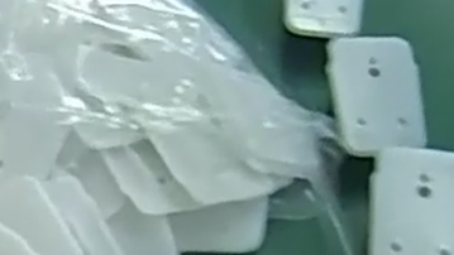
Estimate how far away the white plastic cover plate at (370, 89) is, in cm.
47.9
